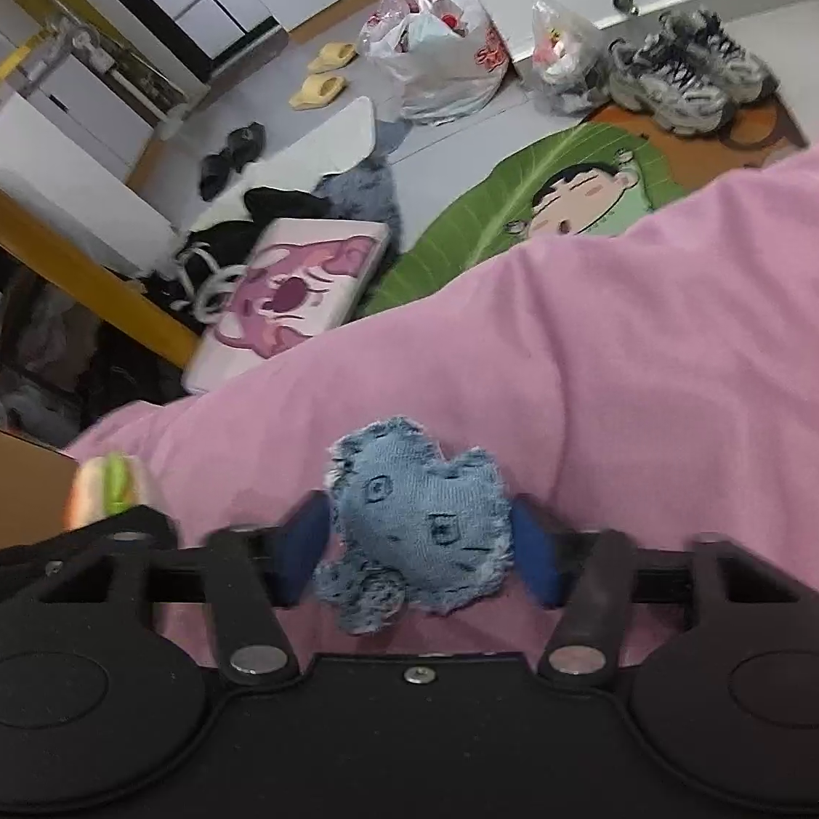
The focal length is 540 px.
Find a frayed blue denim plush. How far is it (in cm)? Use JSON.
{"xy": [422, 525], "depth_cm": 15.1}
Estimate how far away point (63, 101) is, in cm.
179.2
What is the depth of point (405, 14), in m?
0.910
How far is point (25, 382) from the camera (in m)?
1.014
